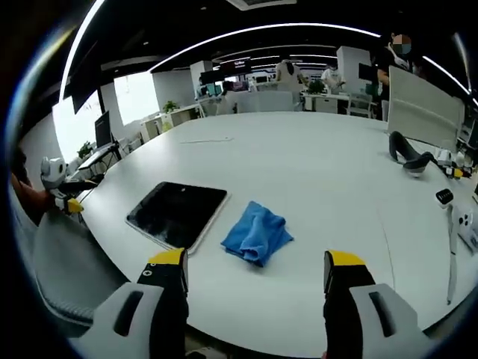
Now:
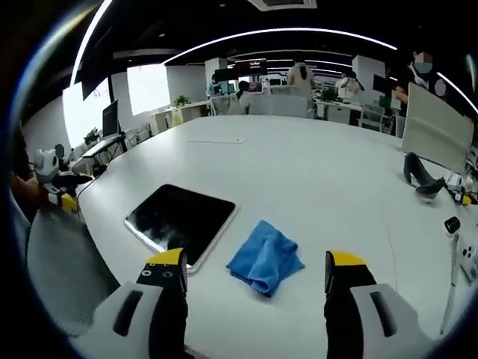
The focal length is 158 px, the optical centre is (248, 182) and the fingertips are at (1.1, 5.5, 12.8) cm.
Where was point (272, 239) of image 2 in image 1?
[260, 215]
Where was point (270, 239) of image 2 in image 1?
[259, 216]
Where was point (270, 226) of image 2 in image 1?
[258, 205]
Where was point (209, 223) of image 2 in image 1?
[203, 209]
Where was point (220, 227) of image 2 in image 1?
[214, 212]
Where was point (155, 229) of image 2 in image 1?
[155, 222]
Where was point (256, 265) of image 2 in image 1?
[247, 238]
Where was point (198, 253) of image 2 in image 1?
[194, 236]
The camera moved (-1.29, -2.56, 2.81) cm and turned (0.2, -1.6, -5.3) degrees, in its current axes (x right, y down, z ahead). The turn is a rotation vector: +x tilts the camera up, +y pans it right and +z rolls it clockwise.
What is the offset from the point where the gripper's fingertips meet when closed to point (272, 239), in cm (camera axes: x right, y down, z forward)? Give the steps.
In image 1: (260, 215)
Lens distortion: too large to triangulate
Depth by eye ≈ 20.0 cm
Right of the camera ≈ 3.2 cm
Down from the camera ≈ 7.6 cm
From the fingertips = (right, down, depth) − fingertips = (3.2, 7.6, 20.0) − (1.1, 5.5, 12.8) = (2.1, 2.1, 7.2) cm
Is that point where the fingertips would close? no
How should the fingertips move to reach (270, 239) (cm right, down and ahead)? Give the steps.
In image 1: (259, 216)
Lens distortion: too large to triangulate
Depth by eye ≈ 19.9 cm
Right of the camera ≈ 3.0 cm
Down from the camera ≈ 7.6 cm
From the fingertips = (right, down, depth) − fingertips = (3.0, 7.6, 19.9) − (1.1, 5.5, 12.8) = (1.9, 2.1, 7.1) cm
Is that point where the fingertips would close? no
